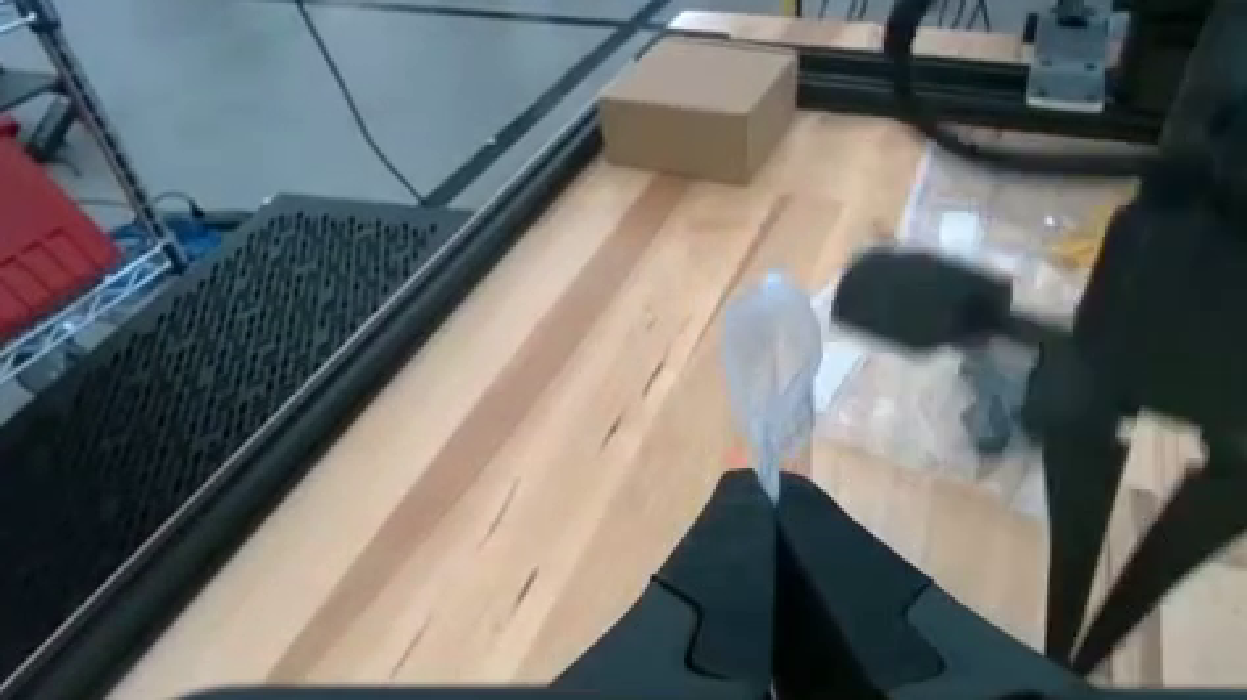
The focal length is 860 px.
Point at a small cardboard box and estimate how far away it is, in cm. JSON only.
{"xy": [698, 103], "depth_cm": 54.8}
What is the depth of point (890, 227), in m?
0.519
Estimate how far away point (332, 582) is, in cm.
34.4
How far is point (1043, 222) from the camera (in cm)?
51.1
